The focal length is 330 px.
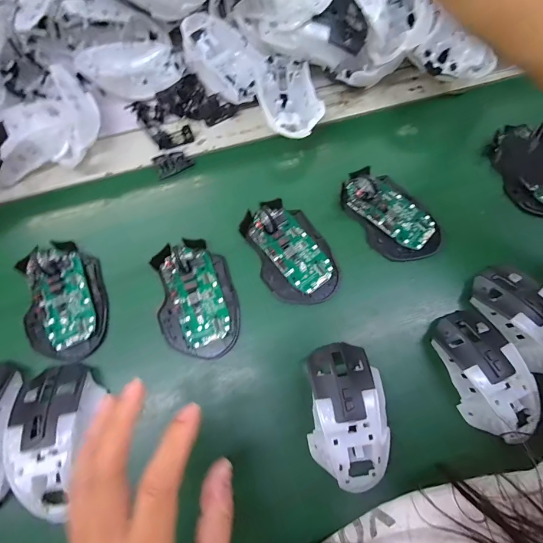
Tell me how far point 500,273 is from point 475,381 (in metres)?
0.113

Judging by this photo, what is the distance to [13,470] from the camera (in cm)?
25.3

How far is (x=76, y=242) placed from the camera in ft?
1.085

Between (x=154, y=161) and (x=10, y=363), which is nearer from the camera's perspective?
(x=10, y=363)

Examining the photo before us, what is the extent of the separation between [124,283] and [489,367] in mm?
345

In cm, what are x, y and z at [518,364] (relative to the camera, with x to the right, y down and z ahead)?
(20.9, 7.8, 27.6)

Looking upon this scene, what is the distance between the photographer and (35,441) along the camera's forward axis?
25.5 cm

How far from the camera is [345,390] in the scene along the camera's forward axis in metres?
0.268

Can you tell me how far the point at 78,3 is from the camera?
0.335 meters

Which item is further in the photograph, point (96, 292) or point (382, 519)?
point (96, 292)

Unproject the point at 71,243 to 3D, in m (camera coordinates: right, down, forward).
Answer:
(-0.198, -0.028, 0.329)

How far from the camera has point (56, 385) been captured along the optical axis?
0.921ft

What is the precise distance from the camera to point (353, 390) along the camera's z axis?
0.269m

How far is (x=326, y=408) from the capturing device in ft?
0.873

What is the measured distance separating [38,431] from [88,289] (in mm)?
122

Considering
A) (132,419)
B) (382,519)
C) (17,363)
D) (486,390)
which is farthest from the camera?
(17,363)

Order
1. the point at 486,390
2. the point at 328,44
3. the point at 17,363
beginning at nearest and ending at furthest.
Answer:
1. the point at 486,390
2. the point at 17,363
3. the point at 328,44

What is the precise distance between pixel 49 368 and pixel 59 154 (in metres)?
0.217

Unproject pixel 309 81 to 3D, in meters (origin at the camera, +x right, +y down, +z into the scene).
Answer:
(0.042, -0.209, 0.357)

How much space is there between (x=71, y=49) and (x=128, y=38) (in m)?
0.064

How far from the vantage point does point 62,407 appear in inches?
10.62

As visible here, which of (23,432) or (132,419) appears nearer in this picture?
(132,419)

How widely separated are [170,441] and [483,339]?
0.266 meters
